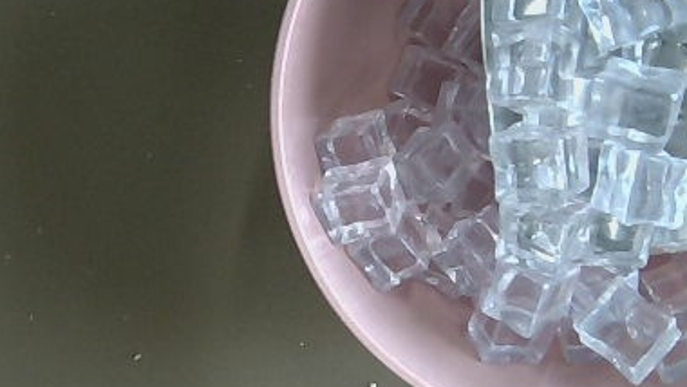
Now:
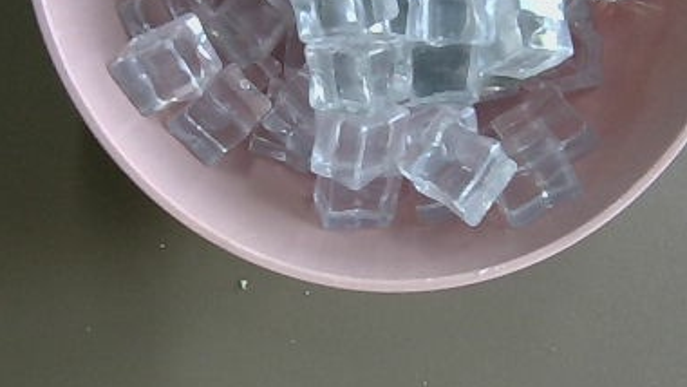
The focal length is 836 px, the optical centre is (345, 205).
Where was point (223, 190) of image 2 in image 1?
[395, 318]
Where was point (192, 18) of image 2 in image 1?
[389, 164]
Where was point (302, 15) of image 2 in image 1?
[500, 177]
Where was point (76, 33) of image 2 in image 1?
[294, 174]
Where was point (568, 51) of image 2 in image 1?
out of view
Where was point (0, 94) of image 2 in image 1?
[171, 190]
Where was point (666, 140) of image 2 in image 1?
out of view
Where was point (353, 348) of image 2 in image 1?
out of view
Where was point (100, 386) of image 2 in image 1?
out of view
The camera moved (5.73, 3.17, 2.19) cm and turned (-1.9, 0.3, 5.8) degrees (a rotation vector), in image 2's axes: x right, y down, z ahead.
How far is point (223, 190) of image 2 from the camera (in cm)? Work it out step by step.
Match in image 1: (395, 318)
Lens distortion: small
Without the rotation = (395, 318) rotated by (1.9, -0.3, -5.8) degrees = (400, 285)
Disparity in x = 400 - 223 = 177 px
Pixels from centre = 400 - 345 = 55 px
Depth = (focal length · move right - pixels from centre · move ahead) / disparity = (836 · 5.73 - 55 · 2.19) / 177 = (4790.28 - 120.45) / 177 = 4669.83 / 177 = 26.4 cm
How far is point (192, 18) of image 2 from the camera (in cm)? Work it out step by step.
Match in image 1: (389, 164)
Lens distortion: small
Without the rotation = (389, 164) rotated by (1.9, -0.3, -5.8) degrees = (379, 132)
Disparity in x = 379 - 192 = 187 px
Pixels from centre = 379 - 345 = 34 px
Depth = (focal length · move right - pixels from centre · move ahead) / disparity = (836 · 5.73 - 34 · 2.19) / 187 = (4790.28 - 74.46) / 187 = 4715.82 / 187 = 25.2 cm
